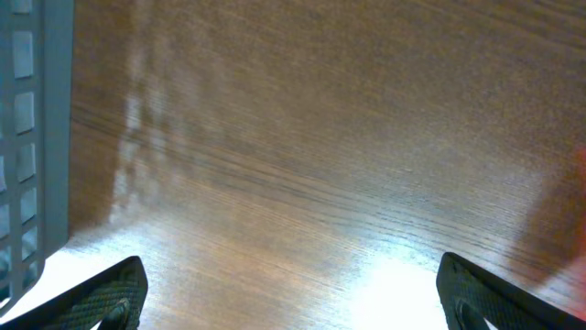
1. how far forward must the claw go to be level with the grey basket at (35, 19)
Roughly 122 mm.
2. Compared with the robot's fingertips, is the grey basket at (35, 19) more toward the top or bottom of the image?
The grey basket at (35, 19) is closer to the top edge than the robot's fingertips.
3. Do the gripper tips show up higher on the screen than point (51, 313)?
Yes.
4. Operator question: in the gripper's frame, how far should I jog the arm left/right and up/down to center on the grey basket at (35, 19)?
Move the gripper 152 mm left and 73 mm up.
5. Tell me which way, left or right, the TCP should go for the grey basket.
Looks like left.
